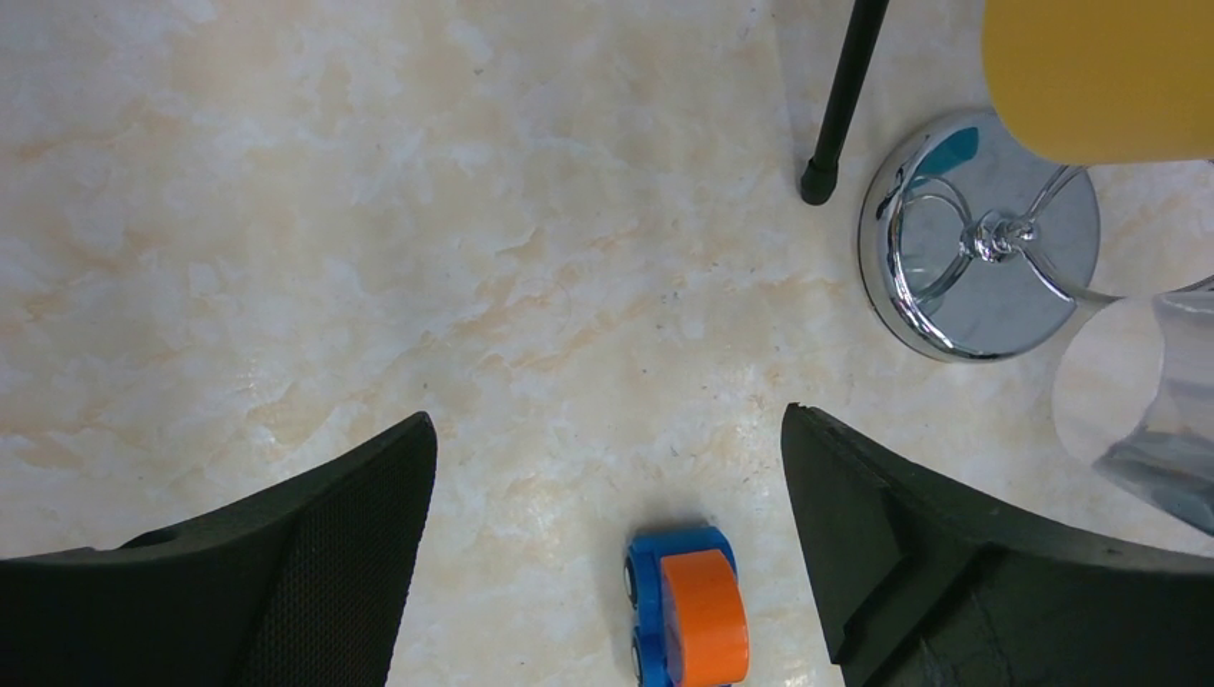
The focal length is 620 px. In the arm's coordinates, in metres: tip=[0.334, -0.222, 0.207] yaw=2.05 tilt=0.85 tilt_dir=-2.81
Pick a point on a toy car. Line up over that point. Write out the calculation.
Toy car: pixel (680, 566)
Where the gripper would land: (557, 367)
Gap right in the image ≈ 0.058 m
Gap up in the image ≈ -0.097 m
Image right, in the arm's axes = (cos(yaw), sin(yaw)) = (cos(2.05), sin(2.05)) = (-0.461, 0.887)
Image up, in the arm's axes = (-sin(yaw), cos(yaw)) = (-0.887, -0.461)
Move = gap right * image right + gap up * image up = 0.058 * (-0.461, 0.887) + (-0.097) * (-0.887, -0.461) = (0.059, 0.096) m
New position = tip + move = (0.334, -0.222) + (0.059, 0.096) = (0.393, -0.126) m
Length of the move = sqrt(0.059^2 + 0.096^2) = 0.113 m
Already lined up (within 0.02 m)? 0.113 >= 0.02, so no
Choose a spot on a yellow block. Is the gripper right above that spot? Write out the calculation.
Yellow block: pixel (1098, 63)
Where the gripper would land: (557, 367)
Gap right in the image ≈ 0.117 m
Gap up in the image ≈ 0.088 m
Image right, in the arm's axes = (cos(yaw), sin(yaw)) = (cos(2.05), sin(2.05)) = (-0.461, 0.887)
Image up, in the arm's axes = (-sin(yaw), cos(yaw)) = (-0.887, -0.461)
Move = gap right * image right + gap up * image up = 0.117 * (-0.461, 0.887) + 0.088 * (-0.887, -0.461) = (-0.132, 0.063) m
New position = tip + move = (0.334, -0.222) + (-0.132, 0.063) = (0.202, -0.159) m
Length of the move = sqrt((-0.132)^2 + 0.063^2) = 0.146 m
Lined up (within 0.02 m)? 0.146 >= 0.02, so no
